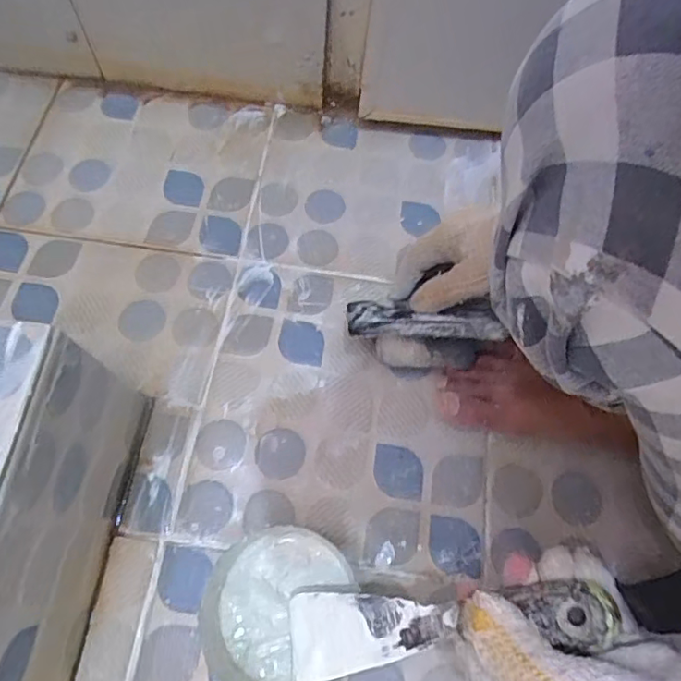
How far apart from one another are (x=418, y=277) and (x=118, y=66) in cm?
41.8

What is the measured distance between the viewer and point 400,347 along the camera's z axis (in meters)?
0.468

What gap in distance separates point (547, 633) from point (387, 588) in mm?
174

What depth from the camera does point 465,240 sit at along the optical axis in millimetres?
431

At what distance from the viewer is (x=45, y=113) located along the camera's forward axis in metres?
0.603

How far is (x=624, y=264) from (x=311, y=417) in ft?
1.136

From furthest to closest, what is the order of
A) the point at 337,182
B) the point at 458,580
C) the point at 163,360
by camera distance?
the point at 337,182, the point at 163,360, the point at 458,580

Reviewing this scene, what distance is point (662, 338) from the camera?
186 mm

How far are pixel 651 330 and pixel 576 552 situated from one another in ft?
0.565

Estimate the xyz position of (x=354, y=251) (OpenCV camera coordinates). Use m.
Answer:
(0.014, -0.089, 0.546)

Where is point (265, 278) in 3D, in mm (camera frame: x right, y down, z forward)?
(-72, -61, 536)

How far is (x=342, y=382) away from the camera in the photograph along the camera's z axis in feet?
1.652

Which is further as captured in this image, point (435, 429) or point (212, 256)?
point (212, 256)

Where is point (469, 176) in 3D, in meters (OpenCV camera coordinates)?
(0.140, -0.179, 0.584)

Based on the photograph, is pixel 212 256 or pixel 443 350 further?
pixel 212 256

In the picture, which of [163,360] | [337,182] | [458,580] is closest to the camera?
[458,580]

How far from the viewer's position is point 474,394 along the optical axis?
1.568ft

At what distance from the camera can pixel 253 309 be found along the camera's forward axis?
0.525 metres

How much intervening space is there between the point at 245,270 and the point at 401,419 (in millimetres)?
204

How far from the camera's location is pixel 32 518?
1.047 feet

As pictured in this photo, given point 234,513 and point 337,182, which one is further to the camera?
point 337,182

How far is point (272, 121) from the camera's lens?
595 mm

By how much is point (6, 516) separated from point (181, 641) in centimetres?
19.9
